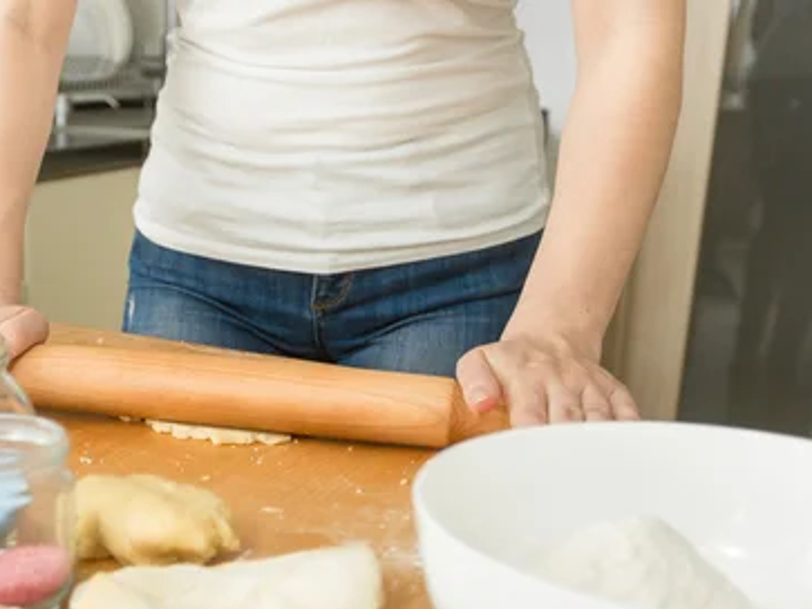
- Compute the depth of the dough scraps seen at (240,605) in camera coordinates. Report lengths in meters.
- 0.895 m
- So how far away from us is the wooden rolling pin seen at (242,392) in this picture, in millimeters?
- 1150 mm
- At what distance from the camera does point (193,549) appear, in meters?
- 0.961 m
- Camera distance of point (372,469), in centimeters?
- 111.9 cm
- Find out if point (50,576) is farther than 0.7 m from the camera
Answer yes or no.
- yes
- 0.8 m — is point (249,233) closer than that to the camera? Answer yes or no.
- no
